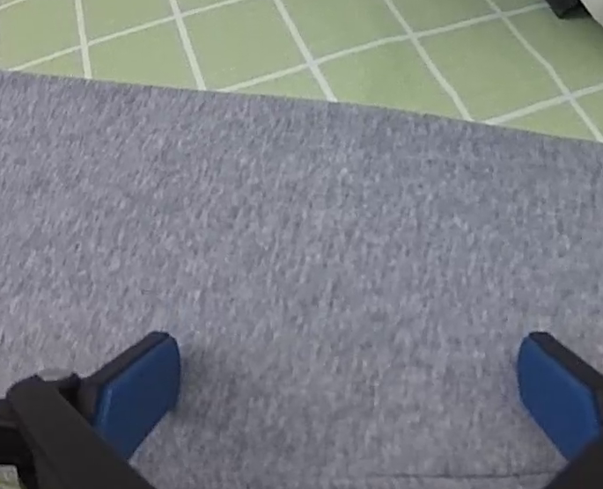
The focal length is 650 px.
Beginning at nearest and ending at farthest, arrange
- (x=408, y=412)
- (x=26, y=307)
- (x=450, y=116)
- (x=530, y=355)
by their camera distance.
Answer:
1. (x=530, y=355)
2. (x=408, y=412)
3. (x=26, y=307)
4. (x=450, y=116)

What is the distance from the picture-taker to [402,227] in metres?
0.18

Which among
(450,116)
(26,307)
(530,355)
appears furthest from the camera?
(450,116)

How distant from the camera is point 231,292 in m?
0.17

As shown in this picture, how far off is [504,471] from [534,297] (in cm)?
4.9

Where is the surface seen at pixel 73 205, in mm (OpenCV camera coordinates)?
(-69, -11, 191)

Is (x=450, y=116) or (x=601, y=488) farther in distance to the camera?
(x=450, y=116)

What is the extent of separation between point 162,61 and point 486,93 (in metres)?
0.12

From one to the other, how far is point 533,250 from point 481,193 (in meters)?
0.02

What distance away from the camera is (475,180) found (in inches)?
7.35

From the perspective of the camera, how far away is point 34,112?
0.700ft

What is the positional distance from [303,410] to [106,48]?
156 millimetres

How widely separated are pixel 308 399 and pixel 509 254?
67mm

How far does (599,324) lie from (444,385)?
4.6cm

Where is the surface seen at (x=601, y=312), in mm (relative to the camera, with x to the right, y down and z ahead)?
(79, 20, 162)

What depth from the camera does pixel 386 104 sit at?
0.683 feet

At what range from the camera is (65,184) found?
19.6cm

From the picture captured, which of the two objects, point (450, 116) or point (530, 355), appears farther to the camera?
point (450, 116)

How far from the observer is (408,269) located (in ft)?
0.57

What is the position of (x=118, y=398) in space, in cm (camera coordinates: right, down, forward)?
(-3.2, 2.7, 10.8)

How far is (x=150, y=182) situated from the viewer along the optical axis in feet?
0.64

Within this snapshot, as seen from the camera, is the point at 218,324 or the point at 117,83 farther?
the point at 117,83

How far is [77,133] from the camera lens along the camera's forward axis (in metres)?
0.21
